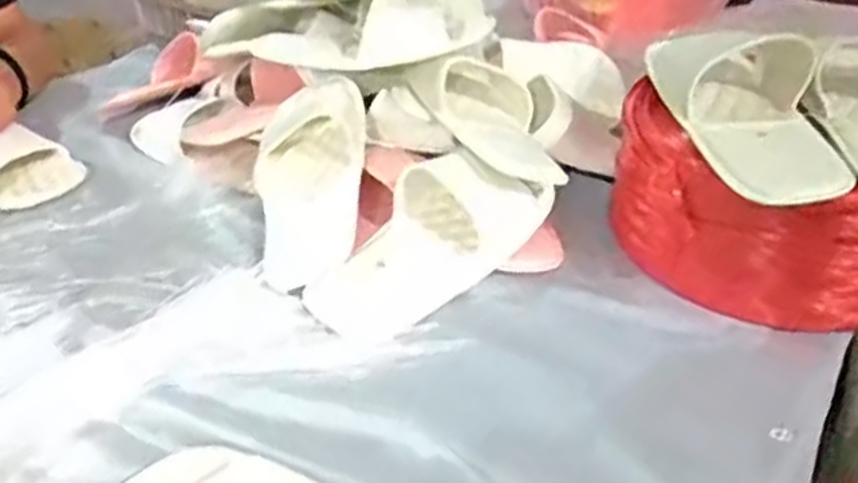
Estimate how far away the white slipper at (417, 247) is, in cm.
68.9
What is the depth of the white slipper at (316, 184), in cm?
73.4
